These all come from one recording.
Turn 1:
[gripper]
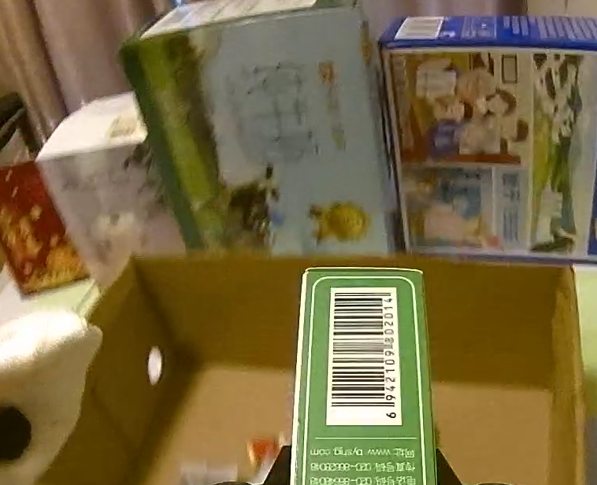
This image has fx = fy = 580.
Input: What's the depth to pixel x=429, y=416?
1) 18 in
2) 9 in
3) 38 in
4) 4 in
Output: 4
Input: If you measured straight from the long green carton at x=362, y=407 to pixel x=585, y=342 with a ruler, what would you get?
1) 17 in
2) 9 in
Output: 1
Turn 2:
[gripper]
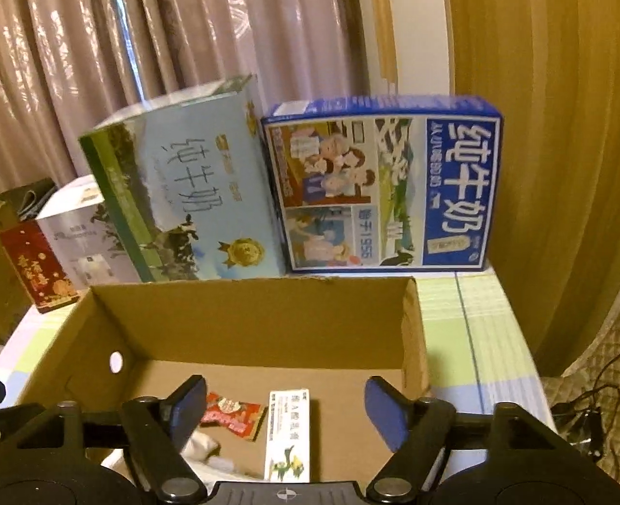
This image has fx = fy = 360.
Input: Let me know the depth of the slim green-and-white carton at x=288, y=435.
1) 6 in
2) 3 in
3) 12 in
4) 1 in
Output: 3
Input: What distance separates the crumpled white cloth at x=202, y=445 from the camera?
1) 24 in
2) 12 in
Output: 2
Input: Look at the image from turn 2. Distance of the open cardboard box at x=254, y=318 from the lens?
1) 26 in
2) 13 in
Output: 2
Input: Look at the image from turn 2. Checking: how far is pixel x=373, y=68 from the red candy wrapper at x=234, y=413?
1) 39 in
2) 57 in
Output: 1
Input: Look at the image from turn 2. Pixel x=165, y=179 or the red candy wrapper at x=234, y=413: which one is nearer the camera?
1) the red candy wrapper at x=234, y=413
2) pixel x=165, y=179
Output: 1
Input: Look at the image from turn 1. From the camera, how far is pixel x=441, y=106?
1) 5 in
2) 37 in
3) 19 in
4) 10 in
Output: 3
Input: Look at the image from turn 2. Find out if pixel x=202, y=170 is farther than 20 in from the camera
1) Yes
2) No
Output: 2
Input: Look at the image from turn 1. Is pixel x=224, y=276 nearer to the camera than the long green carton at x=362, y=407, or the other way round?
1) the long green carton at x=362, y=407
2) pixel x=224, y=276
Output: 1
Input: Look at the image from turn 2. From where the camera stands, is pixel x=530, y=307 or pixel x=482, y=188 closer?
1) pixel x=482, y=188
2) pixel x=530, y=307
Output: 1
